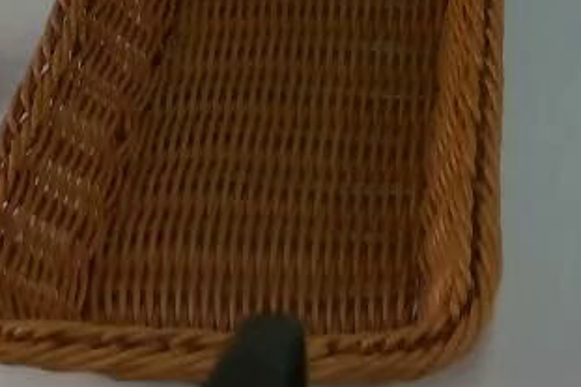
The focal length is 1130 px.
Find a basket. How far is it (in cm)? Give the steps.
Position in the image: (253, 124)
Edges: (26, 73), (500, 92)
Apparent span = √((500 − 26)² + (92 − 73)²) = 474 px
Actual span ≈ 18.4 cm
Depth = focal length × actual span / apparent span = 1130 × 18.4 / 474 = 43.9 cm
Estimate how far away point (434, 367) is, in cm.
36.2
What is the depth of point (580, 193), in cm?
45.8
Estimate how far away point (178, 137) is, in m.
0.484
